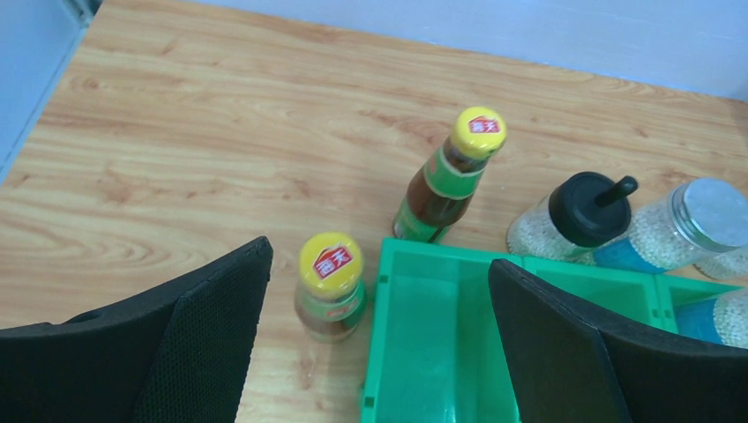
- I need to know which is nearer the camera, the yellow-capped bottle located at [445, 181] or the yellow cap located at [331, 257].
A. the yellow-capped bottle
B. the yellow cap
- B.
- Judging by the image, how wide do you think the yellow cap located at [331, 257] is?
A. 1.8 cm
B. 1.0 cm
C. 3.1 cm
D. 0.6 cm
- C.
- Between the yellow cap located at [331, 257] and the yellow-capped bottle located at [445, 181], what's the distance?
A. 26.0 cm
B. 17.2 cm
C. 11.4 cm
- C.
